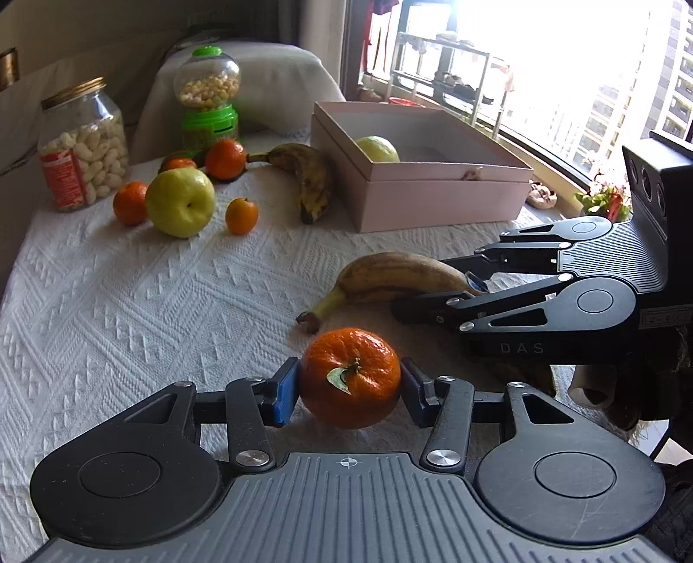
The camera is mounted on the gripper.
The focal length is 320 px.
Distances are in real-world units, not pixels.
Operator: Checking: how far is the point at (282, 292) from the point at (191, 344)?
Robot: Around 7.2 centimetres.
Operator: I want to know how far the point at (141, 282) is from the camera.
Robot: Around 21.1 centimetres.
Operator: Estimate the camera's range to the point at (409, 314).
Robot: Around 19.6 centimetres.
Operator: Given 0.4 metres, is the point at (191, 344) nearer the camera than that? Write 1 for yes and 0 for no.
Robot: 1
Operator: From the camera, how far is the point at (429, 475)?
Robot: Around 5.6 centimetres.
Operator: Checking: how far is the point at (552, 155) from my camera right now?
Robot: Around 165.8 centimetres.
